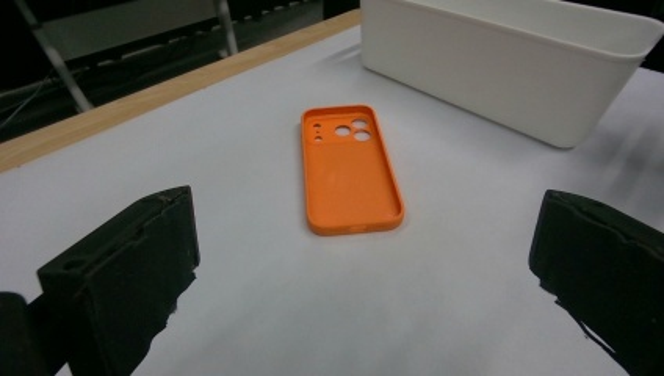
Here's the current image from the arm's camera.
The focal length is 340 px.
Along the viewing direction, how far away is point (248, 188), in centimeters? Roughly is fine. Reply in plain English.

Point (248, 188) has a depth from the camera of 29 centimeters.

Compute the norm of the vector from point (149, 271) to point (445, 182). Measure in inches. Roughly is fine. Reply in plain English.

The 3D distance between point (149, 271) and point (445, 182) comes to 10 inches.

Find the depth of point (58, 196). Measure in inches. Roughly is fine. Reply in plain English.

Point (58, 196) lies at roughly 11 inches from the camera.

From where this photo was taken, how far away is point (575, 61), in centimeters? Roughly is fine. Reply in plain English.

Point (575, 61) is at a depth of 26 centimeters.

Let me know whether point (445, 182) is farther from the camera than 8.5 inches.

yes

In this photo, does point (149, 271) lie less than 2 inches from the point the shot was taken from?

no

